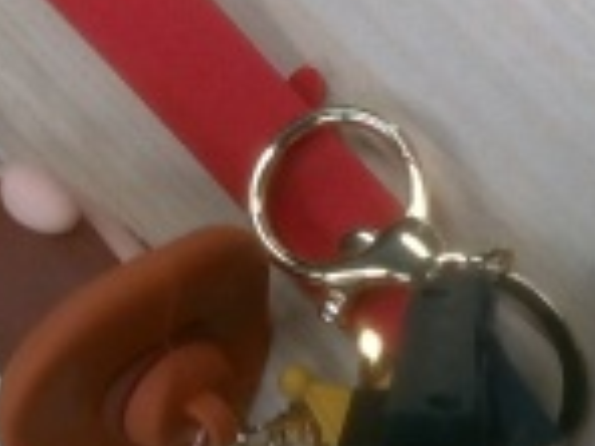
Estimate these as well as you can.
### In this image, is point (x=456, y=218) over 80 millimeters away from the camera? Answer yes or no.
yes

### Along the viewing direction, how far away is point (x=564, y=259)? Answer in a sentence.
Measured from the camera, point (x=564, y=259) is 11.1 centimeters away.

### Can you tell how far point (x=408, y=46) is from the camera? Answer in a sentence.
Seen from the camera, point (x=408, y=46) lies at a depth of 12.1 centimeters.

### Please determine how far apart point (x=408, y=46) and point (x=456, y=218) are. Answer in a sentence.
The actual distance between point (x=408, y=46) and point (x=456, y=218) is close to 2.5 centimeters.

